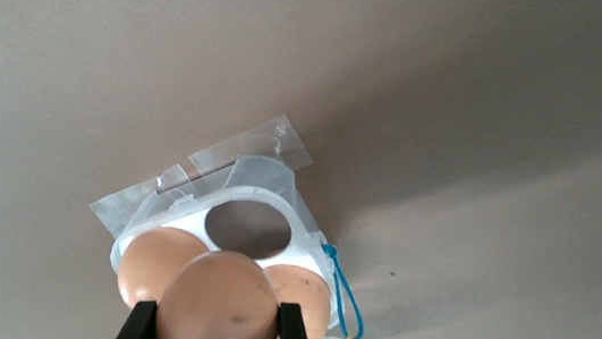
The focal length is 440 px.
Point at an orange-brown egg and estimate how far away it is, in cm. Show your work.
Pixel: (297, 285)
Opposite edges: (282, 264), (327, 325)
Apparent size = sqrt((327 - 282)^2 + (325 - 264)^2) = 76 px
Actual size: about 3.6 cm
Distance = focal length * actual size / apparent size = 440 * 3.6 / 76 = 20.8 cm
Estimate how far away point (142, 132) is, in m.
0.220
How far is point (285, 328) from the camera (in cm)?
13.7
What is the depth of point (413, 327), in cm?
27.0
